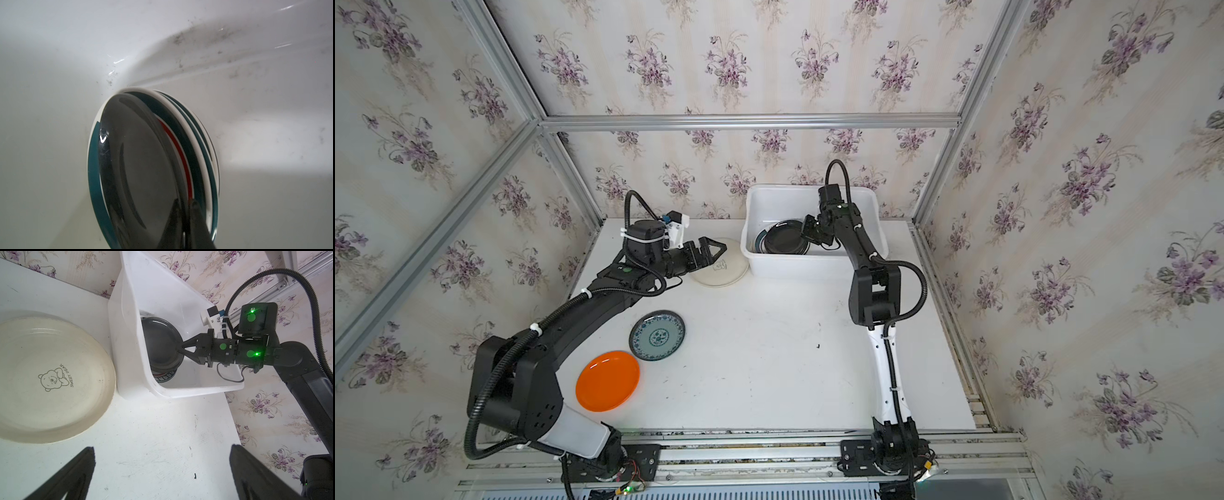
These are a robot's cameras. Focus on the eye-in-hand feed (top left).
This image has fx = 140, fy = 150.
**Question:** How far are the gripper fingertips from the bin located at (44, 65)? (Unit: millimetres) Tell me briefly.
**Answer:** 202 millimetres from the fingertips.

